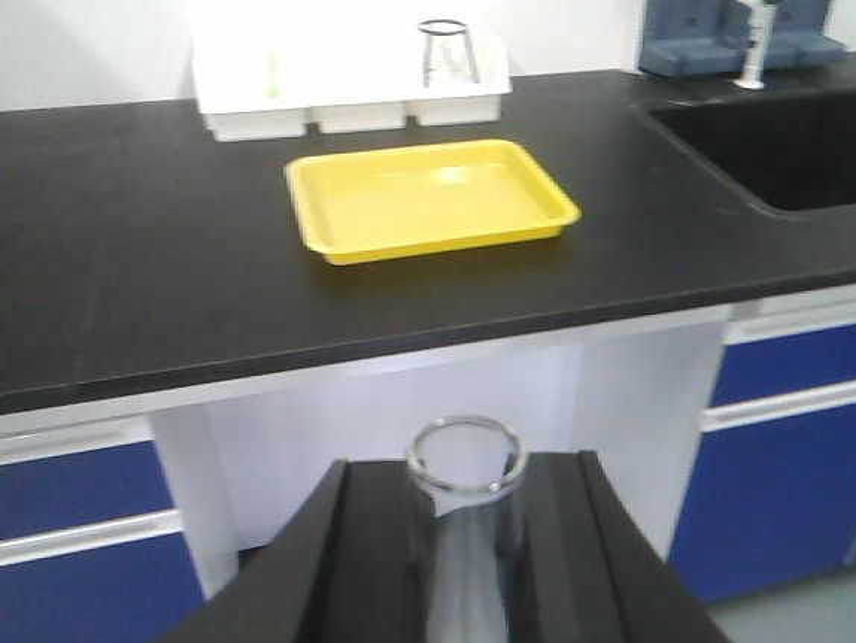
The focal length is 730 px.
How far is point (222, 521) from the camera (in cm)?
115.7
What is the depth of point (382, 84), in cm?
124.7
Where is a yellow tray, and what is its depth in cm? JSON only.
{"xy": [376, 205], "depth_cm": 95.6}
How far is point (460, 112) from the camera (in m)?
1.175
